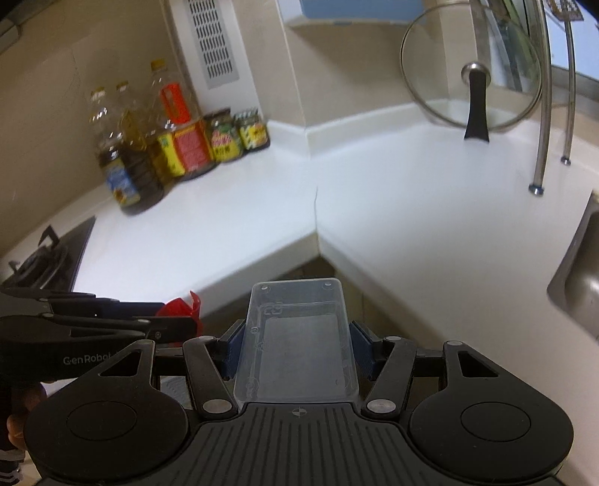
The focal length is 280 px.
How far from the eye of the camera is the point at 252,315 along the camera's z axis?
0.139m

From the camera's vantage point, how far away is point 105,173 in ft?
1.473

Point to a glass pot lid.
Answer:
(472,74)

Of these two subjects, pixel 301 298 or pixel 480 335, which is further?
pixel 480 335

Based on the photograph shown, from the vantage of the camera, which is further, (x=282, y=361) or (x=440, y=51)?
(x=440, y=51)

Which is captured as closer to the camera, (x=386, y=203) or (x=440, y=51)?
(x=386, y=203)

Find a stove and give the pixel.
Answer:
(40,257)

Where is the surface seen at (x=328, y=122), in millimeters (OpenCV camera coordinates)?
(62, -265, 501)

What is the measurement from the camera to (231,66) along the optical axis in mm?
549

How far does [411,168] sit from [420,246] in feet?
0.672

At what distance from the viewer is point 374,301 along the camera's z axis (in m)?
0.268

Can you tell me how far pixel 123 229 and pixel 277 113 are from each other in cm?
41.0

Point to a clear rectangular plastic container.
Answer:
[300,337]

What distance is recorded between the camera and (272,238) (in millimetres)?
336

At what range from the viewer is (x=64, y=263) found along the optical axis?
1.440ft

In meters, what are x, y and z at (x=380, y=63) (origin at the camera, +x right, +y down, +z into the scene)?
(0.179, -0.416, 0.474)

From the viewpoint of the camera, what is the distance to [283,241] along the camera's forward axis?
1.074 ft

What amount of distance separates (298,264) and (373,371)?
251 mm

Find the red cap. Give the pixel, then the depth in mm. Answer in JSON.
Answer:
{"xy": [182, 307], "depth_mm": 196}

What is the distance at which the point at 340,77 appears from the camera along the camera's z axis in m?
0.459

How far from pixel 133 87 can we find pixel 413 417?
2.674 feet

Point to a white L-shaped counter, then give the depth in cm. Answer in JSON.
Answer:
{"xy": [262, 209], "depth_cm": 39.8}
